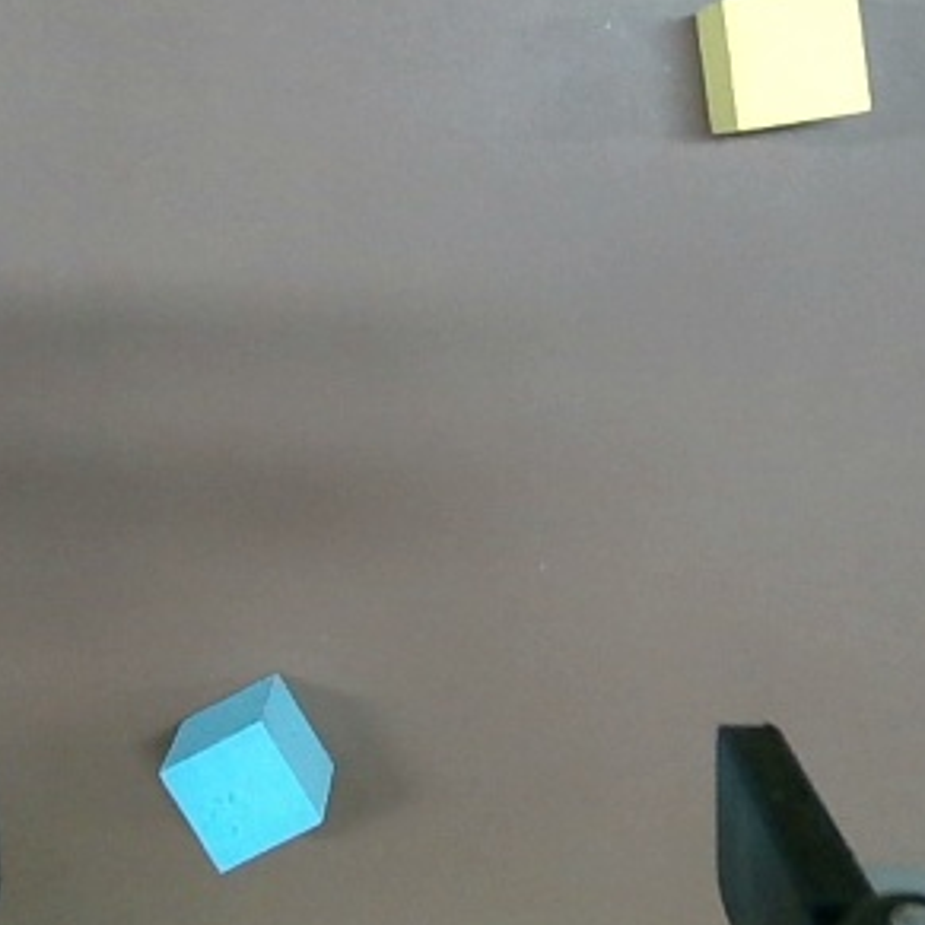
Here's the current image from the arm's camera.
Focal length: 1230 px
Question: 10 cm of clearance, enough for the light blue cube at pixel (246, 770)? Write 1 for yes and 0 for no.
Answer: 1

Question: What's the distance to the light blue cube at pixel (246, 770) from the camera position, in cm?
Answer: About 59.5 cm.

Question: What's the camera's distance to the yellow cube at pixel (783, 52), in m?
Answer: Depth: 0.531 m.

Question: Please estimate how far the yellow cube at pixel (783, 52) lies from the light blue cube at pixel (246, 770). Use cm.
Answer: I get 41.9 cm.

